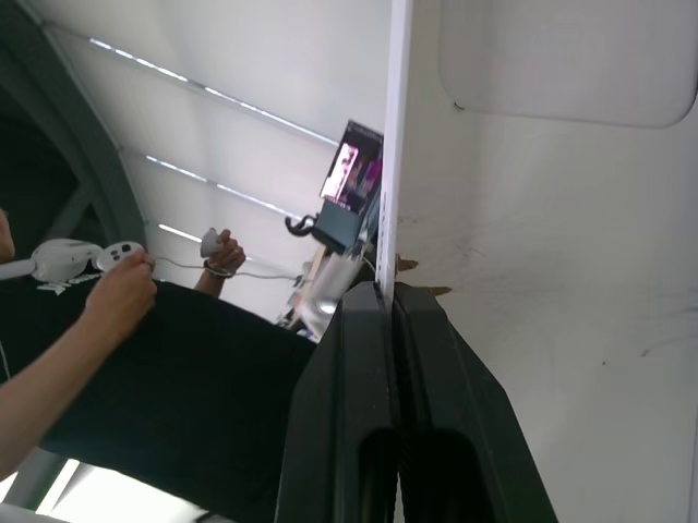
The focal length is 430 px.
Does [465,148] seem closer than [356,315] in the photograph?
No

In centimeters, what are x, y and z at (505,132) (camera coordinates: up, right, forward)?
(4.0, 5.0, 13.3)

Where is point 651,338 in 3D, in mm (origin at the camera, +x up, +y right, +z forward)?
(-25, 100, 138)

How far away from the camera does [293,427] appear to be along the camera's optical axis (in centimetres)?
6.4

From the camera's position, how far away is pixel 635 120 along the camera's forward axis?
14.0 centimetres

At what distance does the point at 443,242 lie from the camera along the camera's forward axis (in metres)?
0.127

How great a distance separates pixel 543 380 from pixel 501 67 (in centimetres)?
9.8

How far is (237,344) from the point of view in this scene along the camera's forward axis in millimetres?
832

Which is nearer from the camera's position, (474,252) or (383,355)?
(383,355)

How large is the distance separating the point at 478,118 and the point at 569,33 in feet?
0.138

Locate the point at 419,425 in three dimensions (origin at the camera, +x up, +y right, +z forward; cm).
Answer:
(-2.4, 1.1, 6.2)

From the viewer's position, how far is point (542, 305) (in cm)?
13.0

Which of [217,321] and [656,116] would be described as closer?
[656,116]

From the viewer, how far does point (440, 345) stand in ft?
0.236

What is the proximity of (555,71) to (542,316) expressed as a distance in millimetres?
78

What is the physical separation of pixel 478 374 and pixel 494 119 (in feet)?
0.303

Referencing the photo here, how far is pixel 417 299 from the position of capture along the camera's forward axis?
0.086 metres

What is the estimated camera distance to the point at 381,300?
0.088 m

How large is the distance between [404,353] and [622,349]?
102 millimetres

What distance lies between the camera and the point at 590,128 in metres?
0.137

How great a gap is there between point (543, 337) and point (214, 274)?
1.001 m

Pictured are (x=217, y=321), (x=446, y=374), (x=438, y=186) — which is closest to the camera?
(x=446, y=374)

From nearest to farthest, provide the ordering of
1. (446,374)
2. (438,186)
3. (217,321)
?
(446,374) < (438,186) < (217,321)
